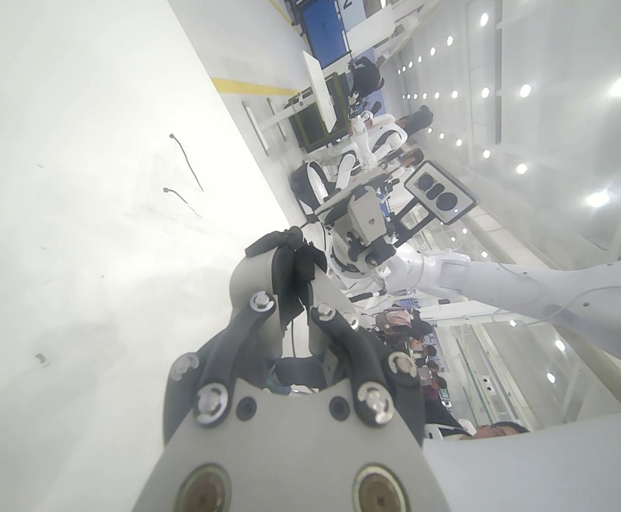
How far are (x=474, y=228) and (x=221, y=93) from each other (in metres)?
5.640

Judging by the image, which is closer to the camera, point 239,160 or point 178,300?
point 178,300

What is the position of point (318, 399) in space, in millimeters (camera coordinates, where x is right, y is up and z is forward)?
(5, -41, 61)

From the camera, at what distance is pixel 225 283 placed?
370 mm

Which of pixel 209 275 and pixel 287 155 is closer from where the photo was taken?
pixel 209 275

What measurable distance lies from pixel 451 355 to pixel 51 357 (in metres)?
6.613

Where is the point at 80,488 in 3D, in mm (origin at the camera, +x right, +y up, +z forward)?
(-177, -190, 175)

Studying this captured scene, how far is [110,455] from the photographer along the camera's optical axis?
0.639 ft

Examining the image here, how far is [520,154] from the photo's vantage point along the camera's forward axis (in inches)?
158.31

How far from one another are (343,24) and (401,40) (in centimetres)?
196.1

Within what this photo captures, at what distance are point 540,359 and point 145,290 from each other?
6397 mm

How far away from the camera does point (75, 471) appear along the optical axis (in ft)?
0.573

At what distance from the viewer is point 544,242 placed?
402.6cm

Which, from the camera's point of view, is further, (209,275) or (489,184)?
(489,184)

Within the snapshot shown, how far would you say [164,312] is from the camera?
269 millimetres

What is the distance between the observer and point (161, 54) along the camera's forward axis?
0.368 meters

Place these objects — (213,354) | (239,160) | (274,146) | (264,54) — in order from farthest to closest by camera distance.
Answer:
(264,54) > (274,146) > (239,160) > (213,354)

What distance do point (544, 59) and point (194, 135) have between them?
563.1cm

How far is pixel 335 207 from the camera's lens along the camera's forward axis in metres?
0.164

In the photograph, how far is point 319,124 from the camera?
8.723 ft

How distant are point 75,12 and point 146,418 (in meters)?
0.478

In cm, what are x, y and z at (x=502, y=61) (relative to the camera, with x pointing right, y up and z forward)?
(368.3, 347.5, 389.9)

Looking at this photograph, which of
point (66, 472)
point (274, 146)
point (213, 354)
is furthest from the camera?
point (274, 146)
